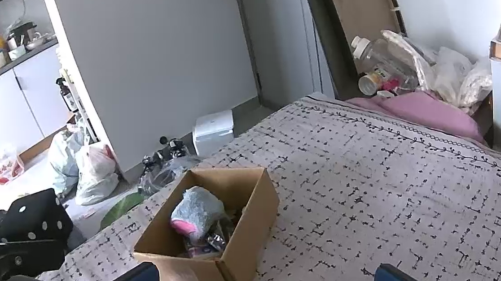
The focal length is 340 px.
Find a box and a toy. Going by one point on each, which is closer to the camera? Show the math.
Box: pixel (238, 244), depth ≈ 44.2 cm
Toy: pixel (195, 214), depth ≈ 49.3 cm
Comparison: 44.2 < 49.3
Answer: box
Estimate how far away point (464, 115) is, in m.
0.69
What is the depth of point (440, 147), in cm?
62.3
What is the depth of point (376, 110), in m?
0.82
